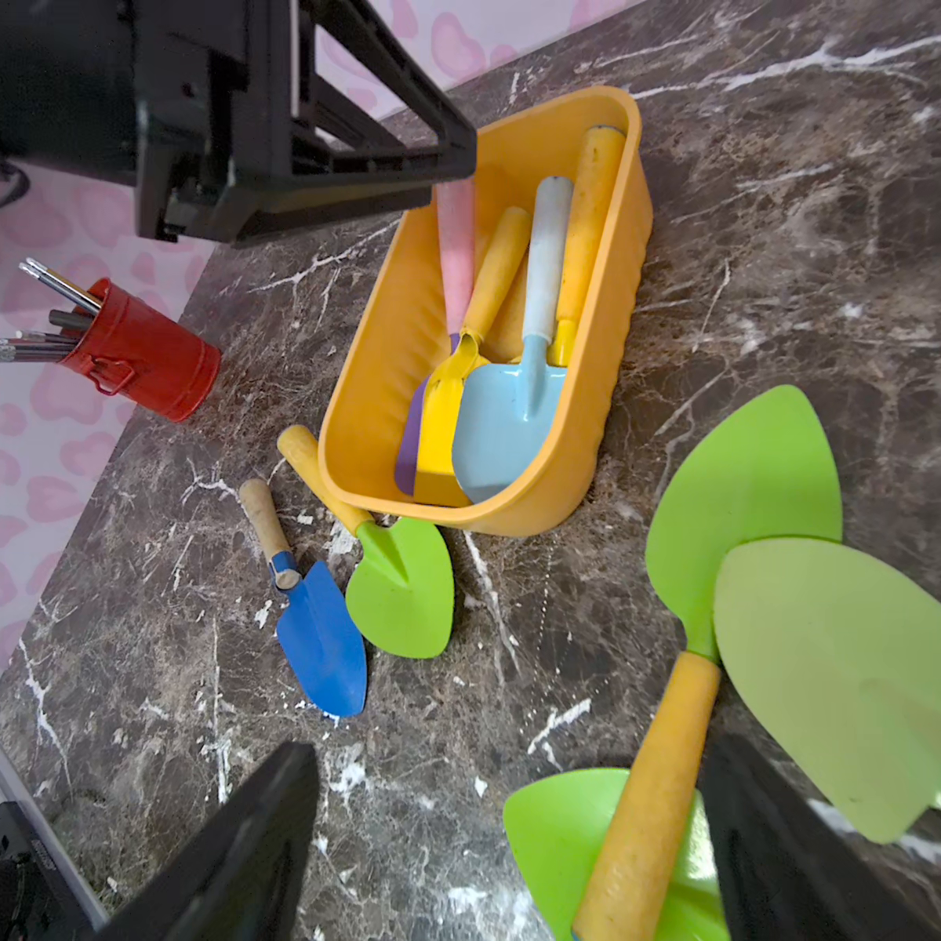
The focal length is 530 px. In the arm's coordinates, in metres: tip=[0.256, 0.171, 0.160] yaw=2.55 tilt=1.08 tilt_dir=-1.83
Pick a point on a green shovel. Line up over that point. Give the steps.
Green shovel: at (649, 799)
Going straight down, the gripper lands at: (679, 787)
Gap right in the picture ≈ -0.010 m
Gap up in the picture ≈ -0.003 m
Picture right, in the arm's axes = (cos(yaw), sin(yaw)) = (cos(2.55), sin(2.55)) = (-0.830, 0.558)
Picture up, in the arm's axes = (-sin(yaw), cos(yaw)) = (-0.558, -0.830)
Move = gap right × picture right + gap up × picture up = -0.010 × (-0.830, 0.558) + (-0.003) × (-0.558, -0.830) = (0.010, -0.003) m
Target = tip + move = (0.256, 0.171) + (0.010, -0.003) = (0.266, 0.168) m
Distance to move = √(0.010² + (-0.003)²) = 0.010 m
Lined up before the move (within 0.02 m)? 0.010 < 0.02, so yes
